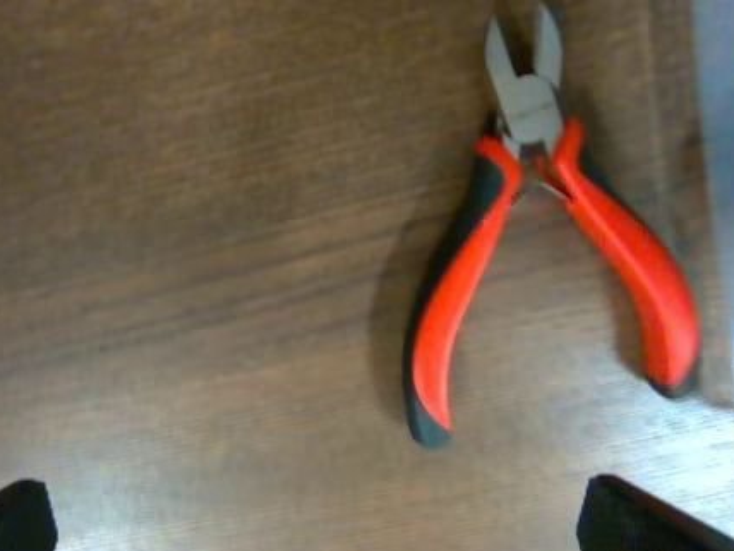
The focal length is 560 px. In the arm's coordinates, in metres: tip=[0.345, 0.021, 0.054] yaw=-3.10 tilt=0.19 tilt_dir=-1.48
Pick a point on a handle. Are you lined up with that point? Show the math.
Handle: at (462, 256)
Going straight down, the gripper lands at: (320, 367)
Error right in the picture ≈ 0.035 m
Error up in the picture ≈ 0.035 m
Picture right, in the arm's axes = (cos(yaw), sin(yaw)) = (cos(-3.10), sin(-3.10)) = (-0.999, -0.042)
Picture up, in the arm's axes = (-sin(yaw), cos(yaw)) = (0.042, -0.999)
Move = error right × picture right + error up × picture up = 0.035 × (-0.999, -0.042) + 0.035 × (0.042, -0.999) = (-0.033, -0.036) m
New position = tip + move = (0.345, 0.021) + (-0.033, -0.036) = (0.312, -0.015) m
Distance to move = √((-0.033)² + (-0.036)²) = 0.049 m
Lined up (within 0.02 m)? 0.049 ≥ 0.02, so no
